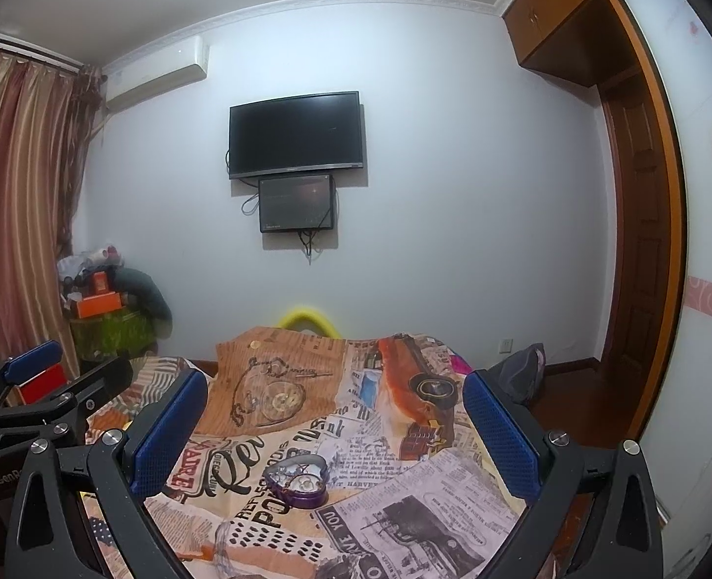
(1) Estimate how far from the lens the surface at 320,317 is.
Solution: 1.67 m.
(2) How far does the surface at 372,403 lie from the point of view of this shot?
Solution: 0.76 m.
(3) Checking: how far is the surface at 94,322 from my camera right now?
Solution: 1.22 m.
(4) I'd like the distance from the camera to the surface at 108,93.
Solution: 1.26 m.
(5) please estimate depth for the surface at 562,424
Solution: 1.25 m.
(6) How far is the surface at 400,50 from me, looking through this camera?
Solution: 1.36 m.
